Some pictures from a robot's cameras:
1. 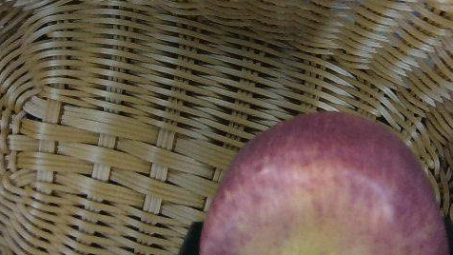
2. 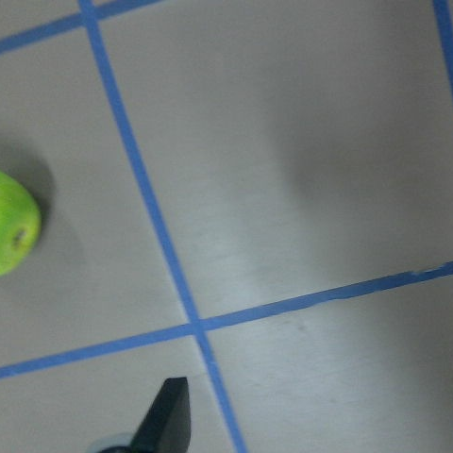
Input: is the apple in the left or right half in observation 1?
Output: right
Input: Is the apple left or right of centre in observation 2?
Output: left
